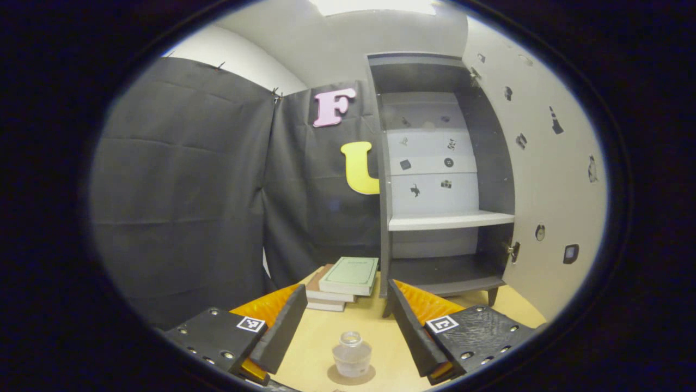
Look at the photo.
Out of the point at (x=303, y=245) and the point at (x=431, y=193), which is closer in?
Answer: point at (x=431, y=193)
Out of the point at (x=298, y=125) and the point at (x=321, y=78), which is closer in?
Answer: point at (x=298, y=125)
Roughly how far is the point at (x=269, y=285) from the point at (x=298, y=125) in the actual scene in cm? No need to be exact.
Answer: 125
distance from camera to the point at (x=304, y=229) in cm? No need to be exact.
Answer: 98
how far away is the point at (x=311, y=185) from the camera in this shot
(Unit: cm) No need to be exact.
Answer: 97
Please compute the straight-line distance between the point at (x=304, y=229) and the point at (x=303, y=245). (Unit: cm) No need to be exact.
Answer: 12
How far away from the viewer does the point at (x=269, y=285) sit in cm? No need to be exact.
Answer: 95
